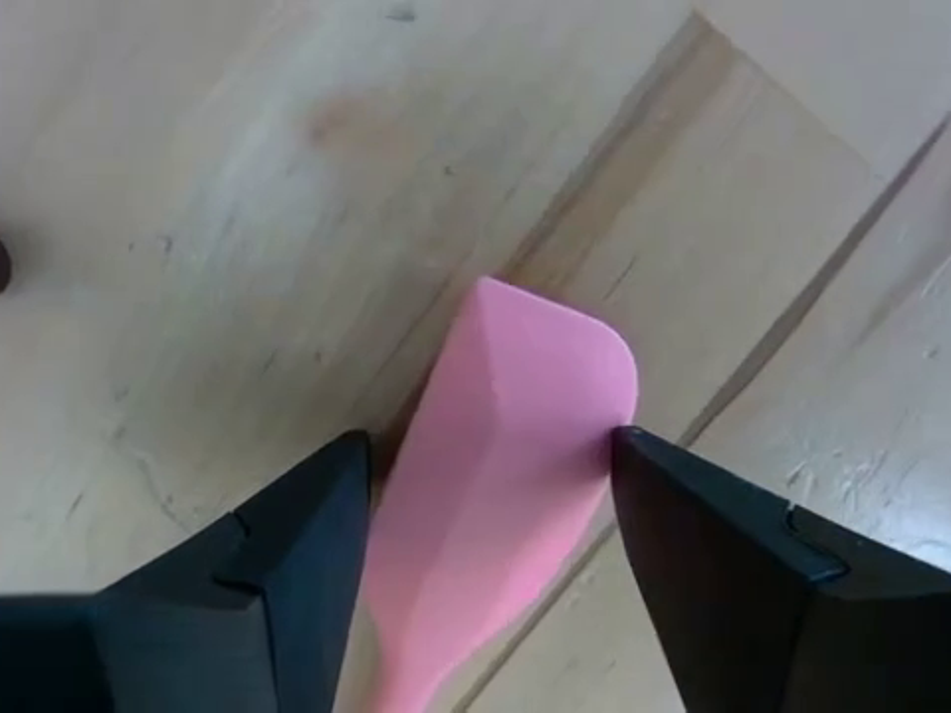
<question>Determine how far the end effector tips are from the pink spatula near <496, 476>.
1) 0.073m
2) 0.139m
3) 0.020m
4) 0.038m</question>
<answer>3) 0.020m</answer>
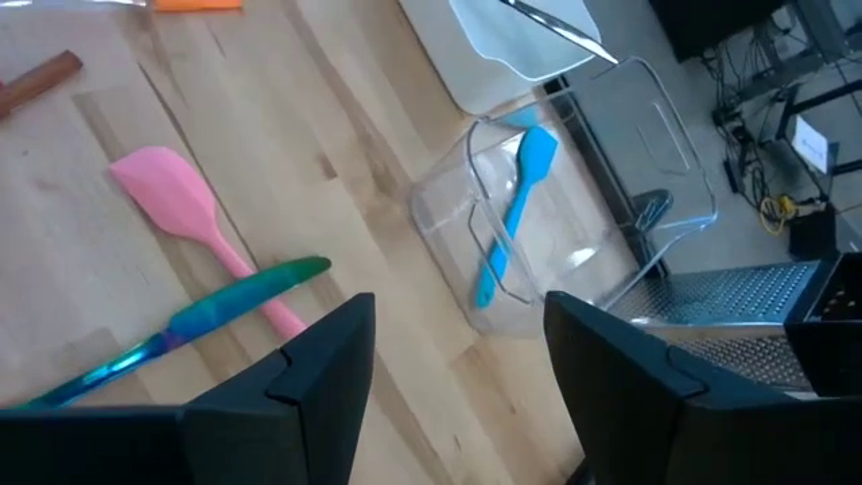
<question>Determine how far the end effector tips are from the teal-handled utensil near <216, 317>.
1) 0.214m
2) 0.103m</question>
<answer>1) 0.214m</answer>
